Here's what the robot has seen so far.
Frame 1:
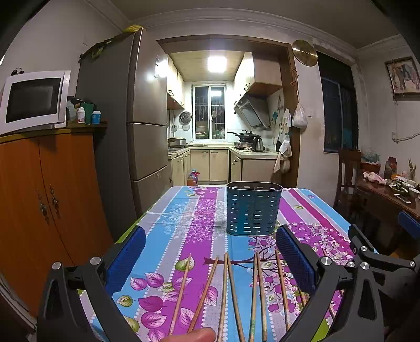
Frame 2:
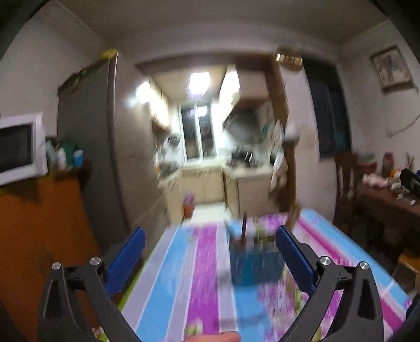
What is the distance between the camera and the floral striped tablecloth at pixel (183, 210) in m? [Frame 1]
0.60

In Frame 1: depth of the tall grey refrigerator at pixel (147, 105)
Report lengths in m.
0.95

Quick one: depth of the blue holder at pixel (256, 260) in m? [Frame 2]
0.34

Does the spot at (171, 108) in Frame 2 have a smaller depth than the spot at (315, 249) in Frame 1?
Nope

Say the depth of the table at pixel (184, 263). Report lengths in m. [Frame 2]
0.50

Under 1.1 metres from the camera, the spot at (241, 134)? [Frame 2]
Nope

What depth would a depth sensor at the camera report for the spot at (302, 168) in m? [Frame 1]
1.52

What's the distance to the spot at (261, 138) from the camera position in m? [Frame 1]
2.63

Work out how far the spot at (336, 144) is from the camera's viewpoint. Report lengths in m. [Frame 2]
1.56

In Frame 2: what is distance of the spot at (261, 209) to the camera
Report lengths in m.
1.84

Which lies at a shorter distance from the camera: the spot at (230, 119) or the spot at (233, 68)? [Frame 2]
spot at (233, 68)

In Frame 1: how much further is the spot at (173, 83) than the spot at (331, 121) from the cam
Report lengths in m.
0.90

